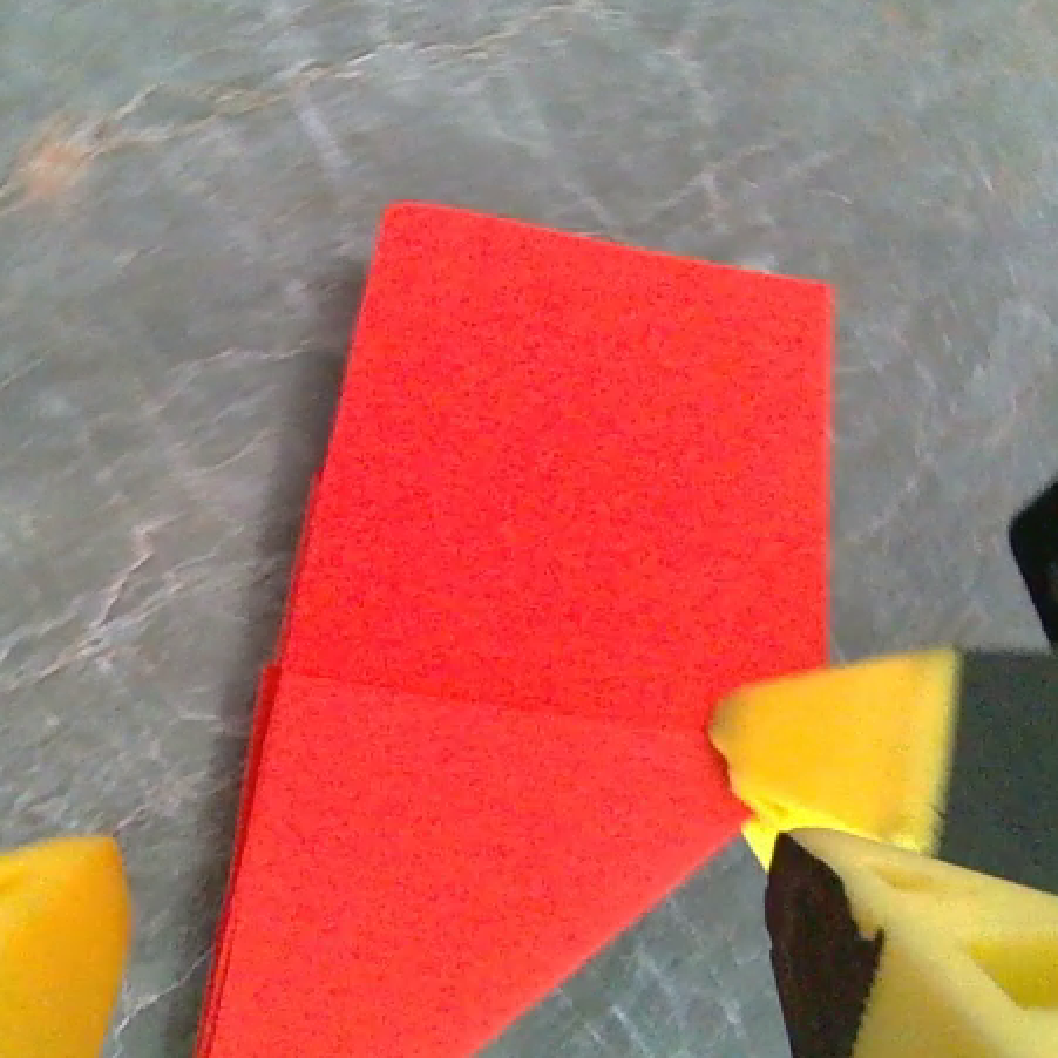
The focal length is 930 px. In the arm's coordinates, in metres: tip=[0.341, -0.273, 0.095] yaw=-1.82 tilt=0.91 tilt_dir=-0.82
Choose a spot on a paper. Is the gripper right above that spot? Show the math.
Paper: pixel (568, 517)
Spot straight below the gripper: (179, 853)
Offset right in the image ≈ 0.060 m
Offset up in the image ≈ 0.061 m
Image right, in the arm's axes = (cos(yaw), sin(yaw)) = (cos(-1.82), sin(-1.82)) = (-0.247, -0.969)
Image up, in the arm's axes = (-sin(yaw), cos(yaw)) = (0.969, -0.247)
Move = offset right × image right + offset up × image up = 0.060 × (-0.247, -0.969) + 0.061 × (0.969, -0.247) = (0.044, -0.073) m
New position = tip + move = (0.341, -0.273) + (0.044, -0.073) = (0.385, -0.346) m
Distance to move = √(0.044² + (-0.073)²) = 0.085 m
Lined up (within 0.02 m)? 0.085 ≥ 0.02, so no
